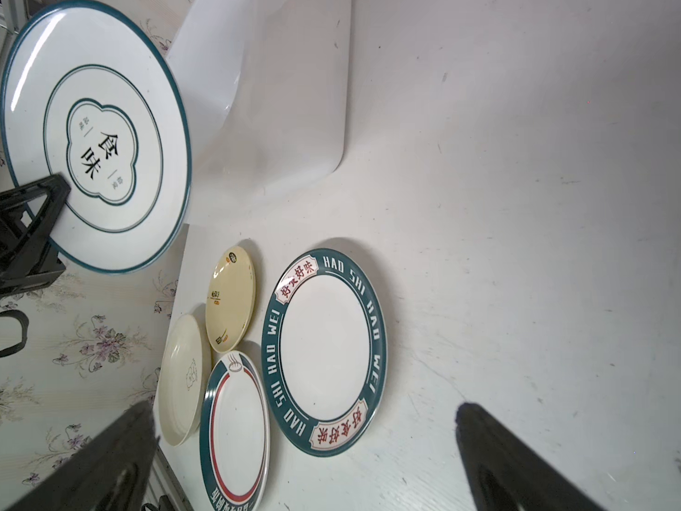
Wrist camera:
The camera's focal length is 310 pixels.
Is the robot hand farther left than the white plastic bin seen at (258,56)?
no
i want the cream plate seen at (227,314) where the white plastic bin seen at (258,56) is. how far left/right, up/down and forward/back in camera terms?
right 8 centimetres; up 25 centimetres; back 25 centimetres
